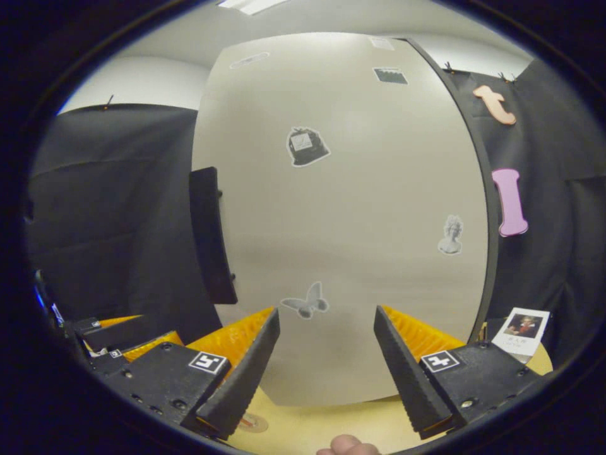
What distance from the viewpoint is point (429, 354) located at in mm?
66

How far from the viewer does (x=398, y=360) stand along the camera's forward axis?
0.252ft

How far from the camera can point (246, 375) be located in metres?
0.069

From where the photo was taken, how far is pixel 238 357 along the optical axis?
77 millimetres

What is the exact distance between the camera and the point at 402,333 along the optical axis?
9.4cm

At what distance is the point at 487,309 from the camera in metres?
0.178

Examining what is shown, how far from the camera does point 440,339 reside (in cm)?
7.6

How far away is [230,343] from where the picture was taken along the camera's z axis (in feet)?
0.298

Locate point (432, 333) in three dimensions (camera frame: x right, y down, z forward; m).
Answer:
(0.074, 0.071, 0.085)

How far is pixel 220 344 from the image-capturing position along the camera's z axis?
8.8 centimetres
